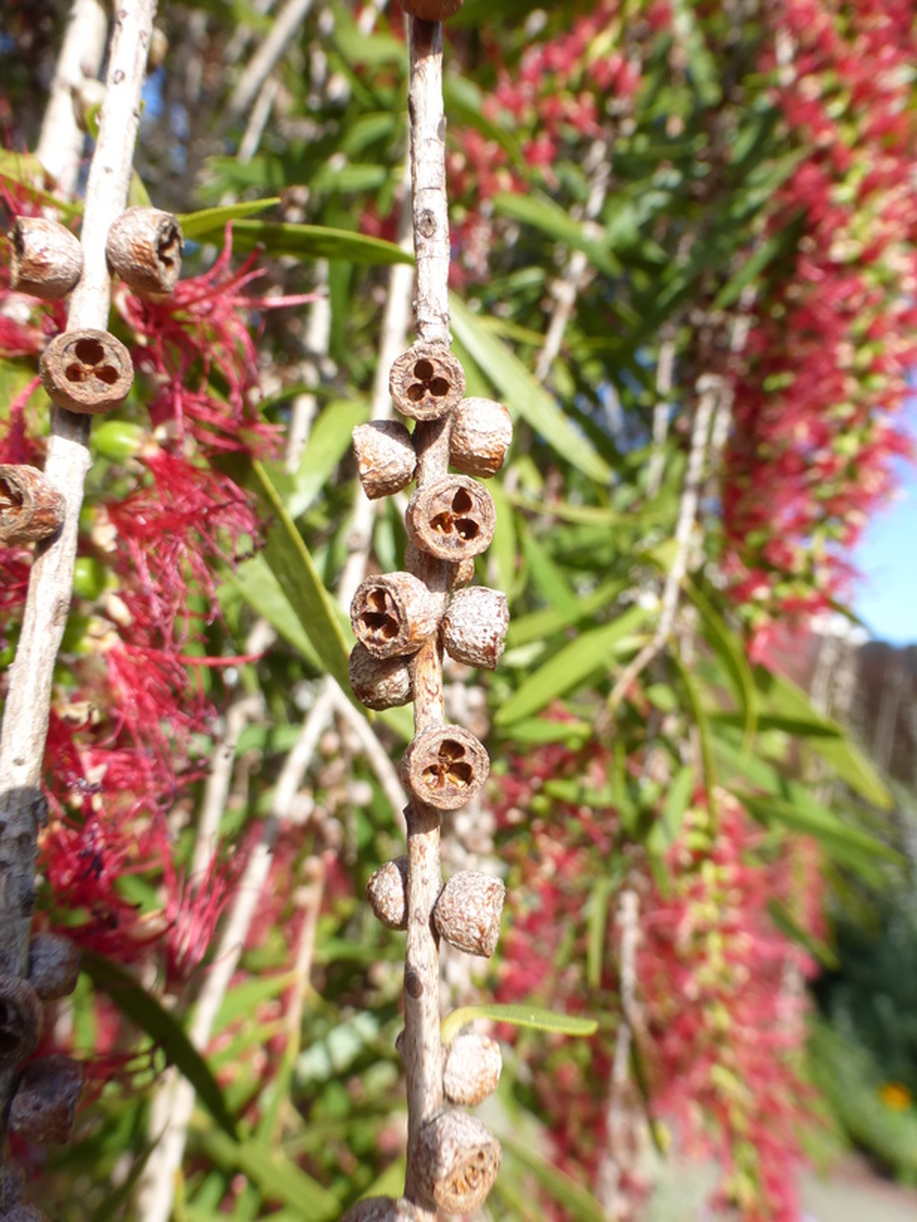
The segment joining the green leaf near <303, 583> and the cluster of capsules on stem near <437, 748> has a length of 0.036 m.
In camera coordinates, the open seed capsule near <87, 371> has a depth of 0.083 m.
Tip to tip, the cluster of capsules on stem near <437, 748> measures about 0.057 m.
